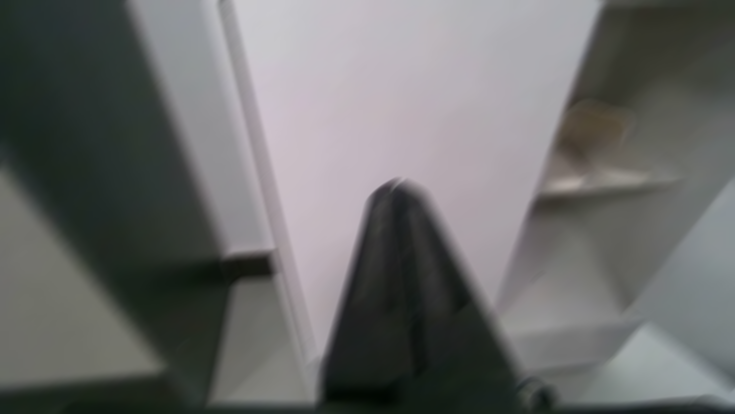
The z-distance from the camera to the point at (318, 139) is 284 mm.
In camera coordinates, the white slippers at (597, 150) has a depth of 479 mm.
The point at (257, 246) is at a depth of 743 mm.
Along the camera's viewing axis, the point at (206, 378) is 608 mm out.
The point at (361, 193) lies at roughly 324 mm from the camera.
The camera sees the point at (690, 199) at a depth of 444 mm.
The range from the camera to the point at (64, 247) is 333 mm.
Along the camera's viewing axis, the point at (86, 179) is 359 mm out.
